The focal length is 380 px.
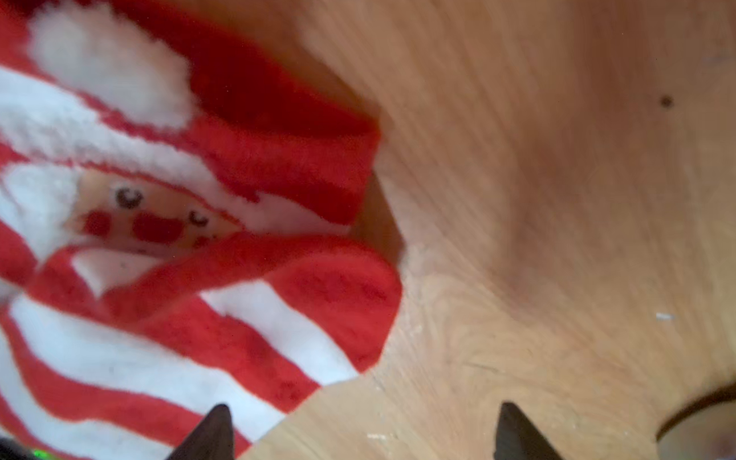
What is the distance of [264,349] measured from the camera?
0.110 m

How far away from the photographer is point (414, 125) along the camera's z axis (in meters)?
0.086

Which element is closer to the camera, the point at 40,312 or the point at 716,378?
the point at 40,312

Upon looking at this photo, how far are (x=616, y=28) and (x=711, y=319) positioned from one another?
87mm

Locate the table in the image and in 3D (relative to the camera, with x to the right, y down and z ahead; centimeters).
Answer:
[577, 111], at (4.6, -2.5, 8.4)

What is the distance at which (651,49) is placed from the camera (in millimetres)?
77

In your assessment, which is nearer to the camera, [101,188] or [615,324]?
[101,188]

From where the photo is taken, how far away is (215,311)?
98 millimetres

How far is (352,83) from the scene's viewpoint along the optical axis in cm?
8.1

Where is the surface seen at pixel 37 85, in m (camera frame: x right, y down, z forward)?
(-0.059, -0.024, 0.066)

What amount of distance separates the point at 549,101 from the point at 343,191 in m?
0.048

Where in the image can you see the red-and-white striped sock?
(163, 260)

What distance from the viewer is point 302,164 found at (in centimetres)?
7.8

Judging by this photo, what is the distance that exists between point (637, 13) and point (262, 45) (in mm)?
75

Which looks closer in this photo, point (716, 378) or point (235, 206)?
point (235, 206)

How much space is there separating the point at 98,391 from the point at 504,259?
0.105 meters

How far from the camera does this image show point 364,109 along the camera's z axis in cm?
8.4

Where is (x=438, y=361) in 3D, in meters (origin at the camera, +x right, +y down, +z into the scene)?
(0.022, 0.038, 0.124)

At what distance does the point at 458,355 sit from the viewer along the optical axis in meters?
0.123
